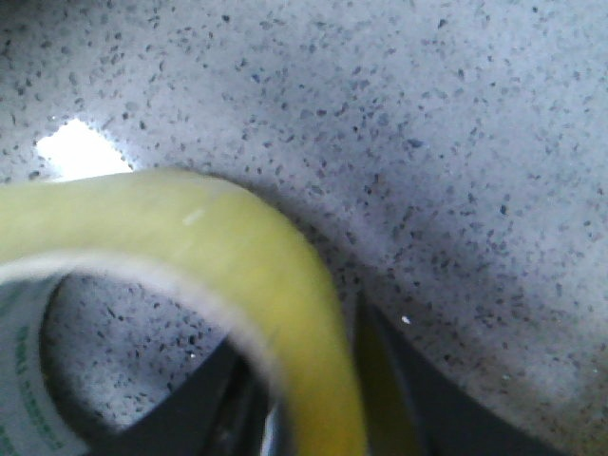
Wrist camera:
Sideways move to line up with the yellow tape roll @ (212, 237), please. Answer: Roughly 0.7 in to the left for the yellow tape roll @ (212, 237).
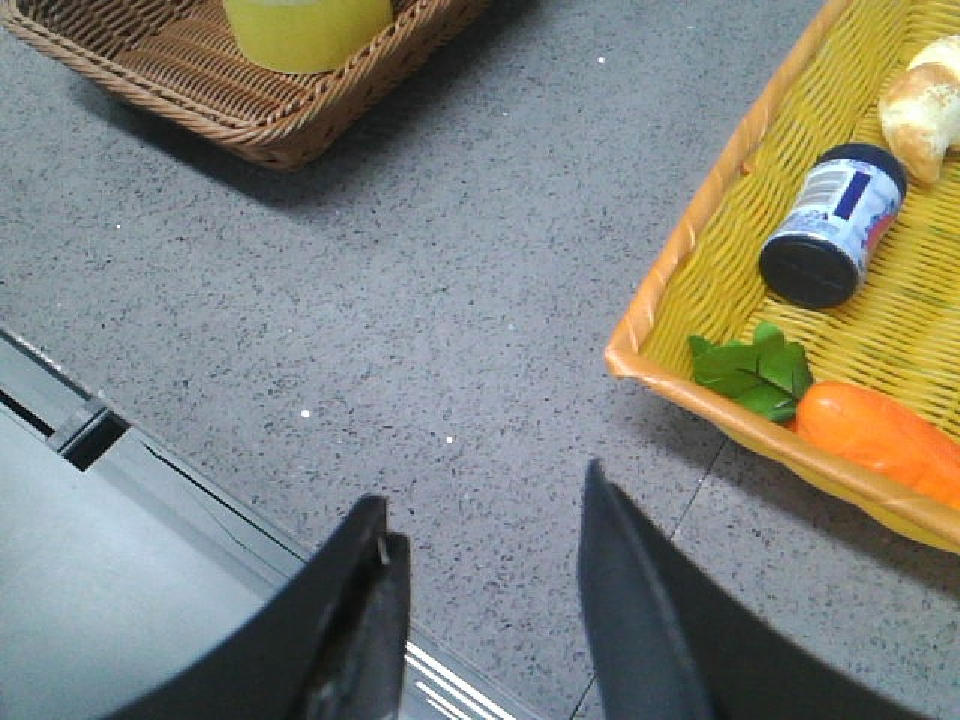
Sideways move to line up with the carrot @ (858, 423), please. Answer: Roughly 5.8 in to the right for the carrot @ (858, 423).
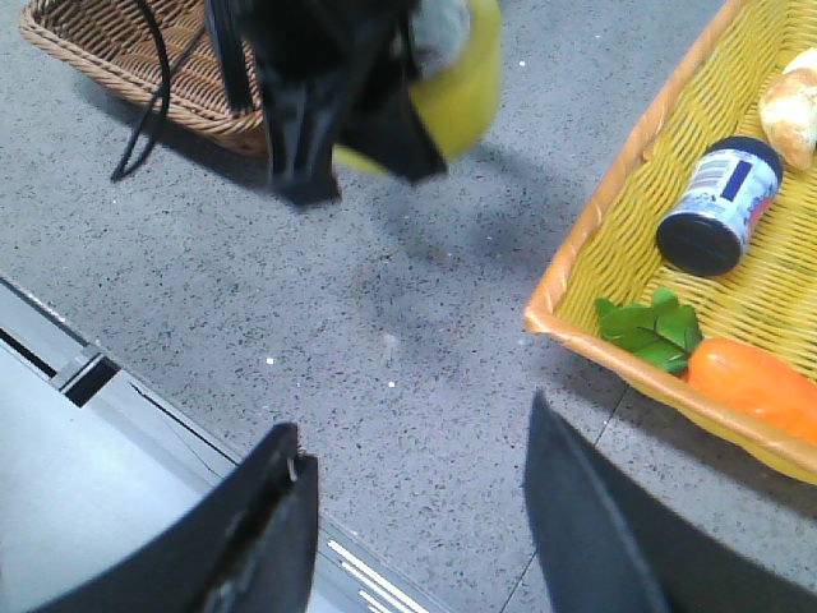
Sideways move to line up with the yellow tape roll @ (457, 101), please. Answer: Roughly 0.8 in to the right for the yellow tape roll @ (457, 101).
